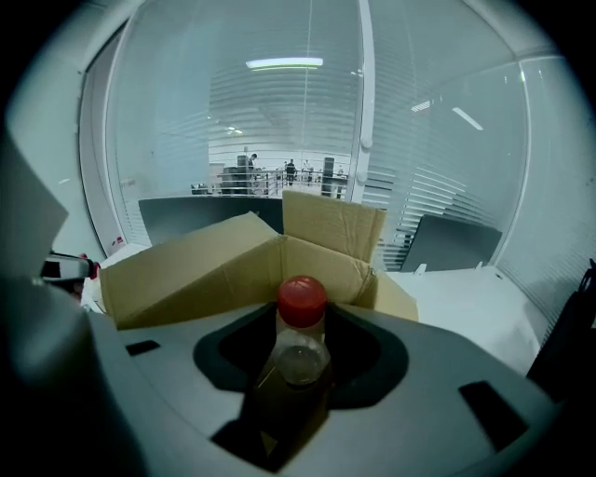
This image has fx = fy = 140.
The surface at (304,109) and the surface at (413,253) differ in depth, and the closer of them is the surface at (304,109).
The surface at (310,201) and the surface at (175,219) differ in depth, and the closer of them is the surface at (310,201).
The distance from the camera to the surface at (254,186) comes out to 45.5 centimetres.
The camera sees the surface at (243,183) at a depth of 45.2 centimetres.
